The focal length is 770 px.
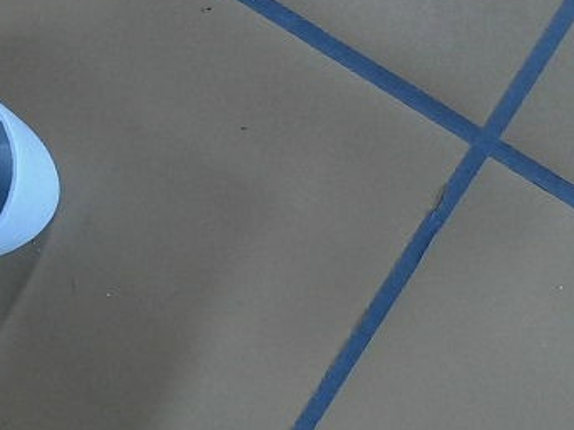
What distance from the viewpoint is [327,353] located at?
39.6cm

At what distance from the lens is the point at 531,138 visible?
404 millimetres

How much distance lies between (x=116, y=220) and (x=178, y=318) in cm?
6.0

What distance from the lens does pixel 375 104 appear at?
402 mm

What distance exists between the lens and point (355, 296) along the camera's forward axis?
0.398 metres

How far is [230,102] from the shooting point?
0.401 metres

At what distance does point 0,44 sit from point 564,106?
11.52 inches

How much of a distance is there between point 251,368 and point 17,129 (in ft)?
0.557

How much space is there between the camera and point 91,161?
0.398 m

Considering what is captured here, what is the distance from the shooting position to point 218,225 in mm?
398

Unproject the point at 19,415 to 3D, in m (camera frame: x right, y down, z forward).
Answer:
(-0.138, 0.104, 0.391)

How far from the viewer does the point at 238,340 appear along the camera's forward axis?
39.5cm

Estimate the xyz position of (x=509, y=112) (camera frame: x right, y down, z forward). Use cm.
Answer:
(11.4, -5.2, 40.4)

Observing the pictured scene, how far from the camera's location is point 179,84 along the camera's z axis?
1.315ft

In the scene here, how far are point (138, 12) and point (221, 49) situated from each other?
0.047 metres

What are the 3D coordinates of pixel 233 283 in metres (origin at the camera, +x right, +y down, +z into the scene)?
(-0.028, 0.035, 0.397)

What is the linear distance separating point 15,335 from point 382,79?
0.231 metres

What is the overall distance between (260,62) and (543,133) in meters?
0.149
